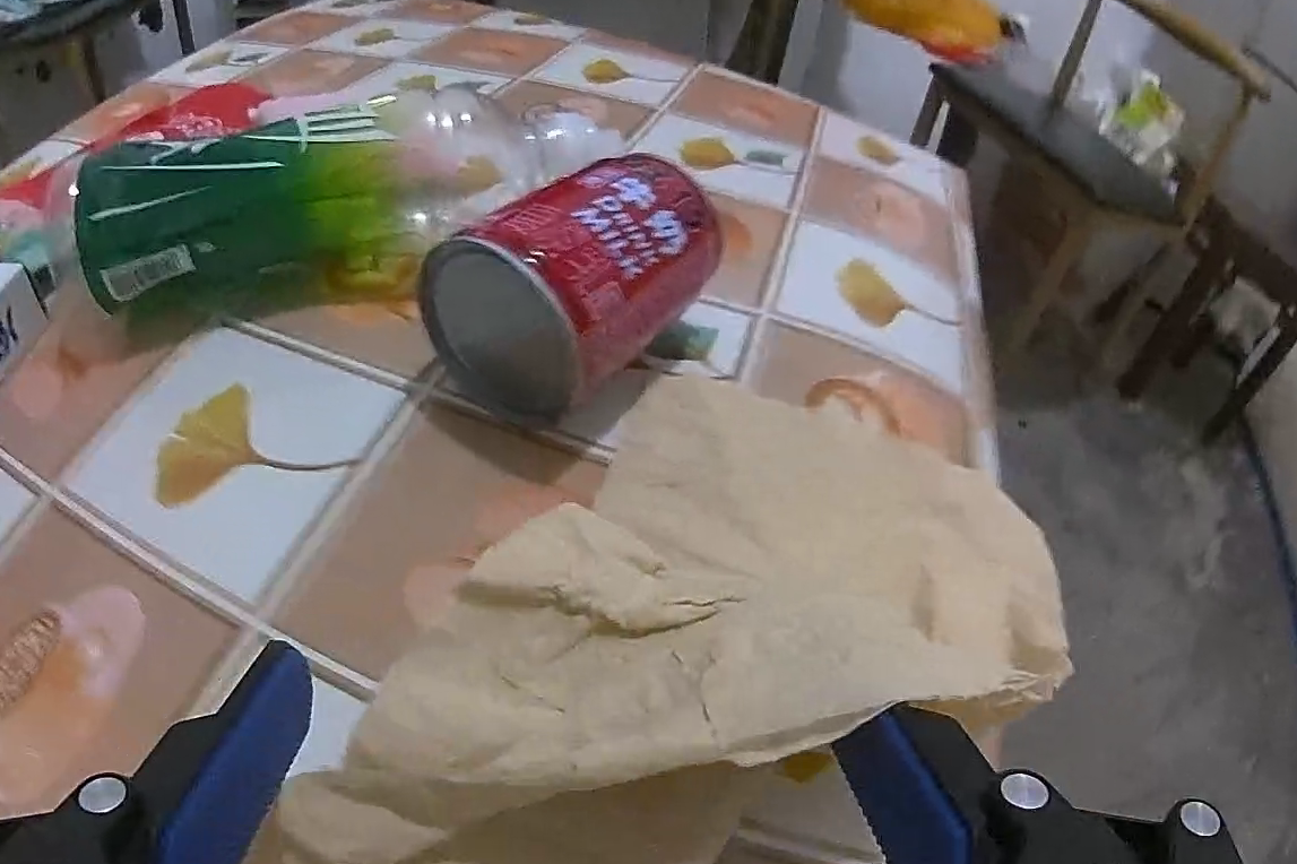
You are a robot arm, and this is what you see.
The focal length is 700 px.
**Question:** Can you estimate how wide the red drink can at pixel x=544, y=296 actually is? A rough figure will do.
**Answer:** 62 millimeters

**Question:** Which is closest to the camera between the brown paper at pixel x=576, y=843 and the red drink can at pixel x=544, y=296?
**Answer:** the brown paper

**Question:** Measure the straight-line distance from the brown paper at pixel x=576, y=843 to the red drink can at pixel x=544, y=296. A rough figure will do.
**Answer:** 144 millimeters

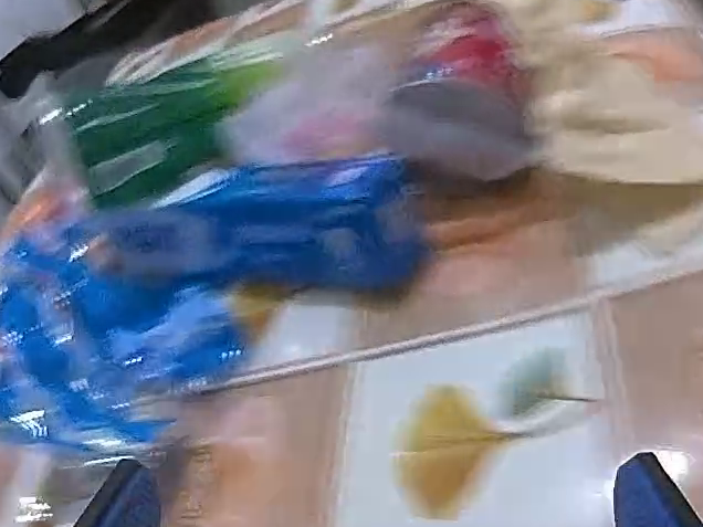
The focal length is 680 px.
**Question:** Can you estimate how wide the blue wrapper at pixel x=318, y=223 actually is? A rough figure will do.
**Answer:** 55 millimeters

